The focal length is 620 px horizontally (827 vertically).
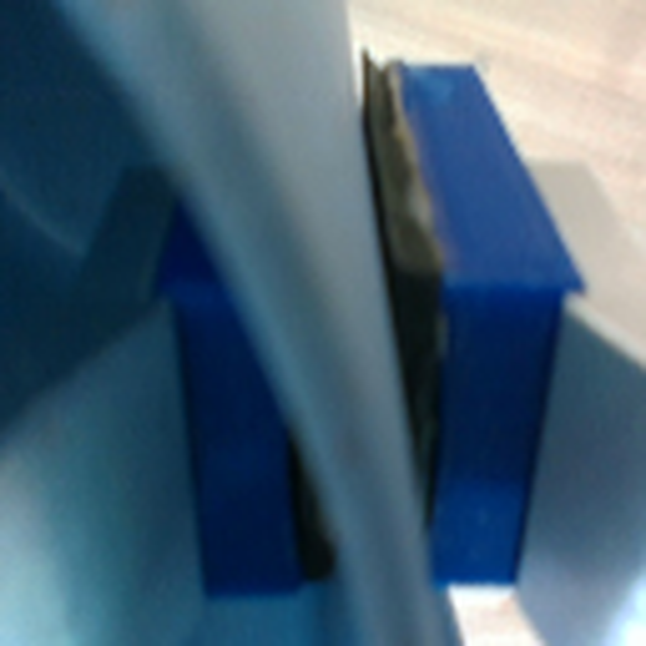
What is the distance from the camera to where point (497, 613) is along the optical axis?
37.1 centimetres

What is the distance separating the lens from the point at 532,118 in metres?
0.227

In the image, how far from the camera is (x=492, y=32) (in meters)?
0.207

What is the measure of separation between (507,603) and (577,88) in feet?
0.780

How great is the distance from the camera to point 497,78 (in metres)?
0.216

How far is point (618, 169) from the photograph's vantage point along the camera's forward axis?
24.9 centimetres

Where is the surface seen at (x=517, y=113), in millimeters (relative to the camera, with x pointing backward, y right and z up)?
(-224, 69, 56)

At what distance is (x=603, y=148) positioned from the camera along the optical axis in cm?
24.2

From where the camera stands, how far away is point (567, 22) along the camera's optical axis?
0.702 feet

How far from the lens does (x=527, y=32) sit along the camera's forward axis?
0.693ft

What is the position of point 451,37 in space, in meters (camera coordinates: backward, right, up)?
(-0.203, 0.041, 0.069)

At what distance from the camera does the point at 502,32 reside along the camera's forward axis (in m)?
0.209

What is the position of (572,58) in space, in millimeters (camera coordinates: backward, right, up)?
(-220, 87, 69)
